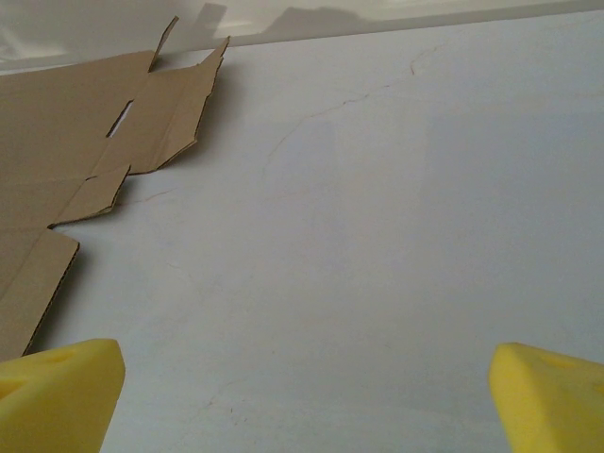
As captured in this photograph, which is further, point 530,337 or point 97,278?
point 97,278

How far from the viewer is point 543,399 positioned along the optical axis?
74 mm

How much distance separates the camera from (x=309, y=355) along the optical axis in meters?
0.17

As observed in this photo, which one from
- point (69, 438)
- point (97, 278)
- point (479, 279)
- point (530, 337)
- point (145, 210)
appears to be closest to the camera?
point (69, 438)

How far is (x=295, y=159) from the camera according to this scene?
25.8 centimetres

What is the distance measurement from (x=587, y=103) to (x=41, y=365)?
31.6cm

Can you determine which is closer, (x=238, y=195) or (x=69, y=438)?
(x=69, y=438)

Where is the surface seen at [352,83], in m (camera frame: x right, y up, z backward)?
(0.044, 0.120, -0.310)

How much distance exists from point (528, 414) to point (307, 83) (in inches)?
11.70

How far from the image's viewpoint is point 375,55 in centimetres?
33.3

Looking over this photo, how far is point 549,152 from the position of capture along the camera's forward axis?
222 mm

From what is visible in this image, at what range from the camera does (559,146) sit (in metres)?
0.22

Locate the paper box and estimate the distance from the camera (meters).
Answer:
(66, 113), 0.367 meters

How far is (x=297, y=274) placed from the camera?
0.651ft

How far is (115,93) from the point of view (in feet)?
1.23

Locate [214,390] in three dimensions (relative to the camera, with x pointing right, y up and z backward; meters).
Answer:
(-0.039, -0.074, -0.166)

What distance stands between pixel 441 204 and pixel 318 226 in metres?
0.07

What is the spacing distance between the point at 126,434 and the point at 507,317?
17.6 cm
